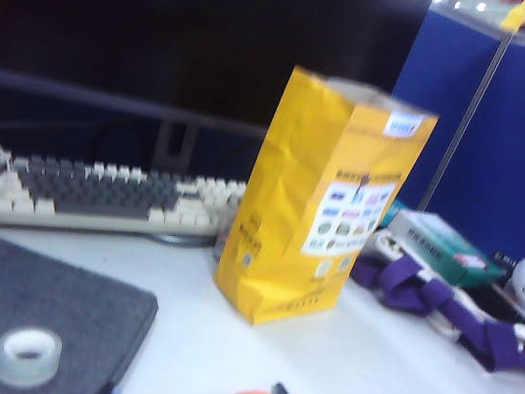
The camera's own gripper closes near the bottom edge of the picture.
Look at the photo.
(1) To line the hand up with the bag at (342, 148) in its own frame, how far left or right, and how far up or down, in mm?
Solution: 106 right and 56 down
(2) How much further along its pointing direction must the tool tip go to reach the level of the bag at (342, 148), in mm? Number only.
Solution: 319
